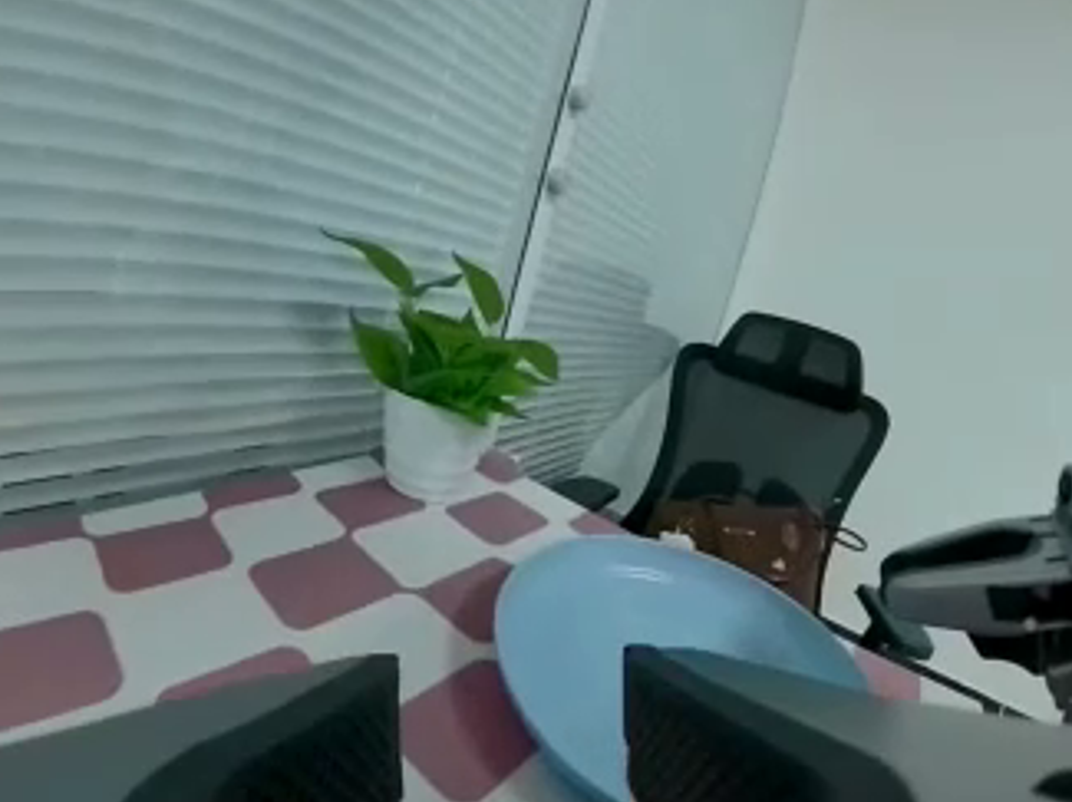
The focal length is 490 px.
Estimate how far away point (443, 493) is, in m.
0.443
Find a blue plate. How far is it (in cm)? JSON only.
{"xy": [578, 602], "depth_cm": 33.6}
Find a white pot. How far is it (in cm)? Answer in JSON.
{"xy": [433, 450], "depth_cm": 41.7}
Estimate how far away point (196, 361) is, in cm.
35.2
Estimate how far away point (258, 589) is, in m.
0.284
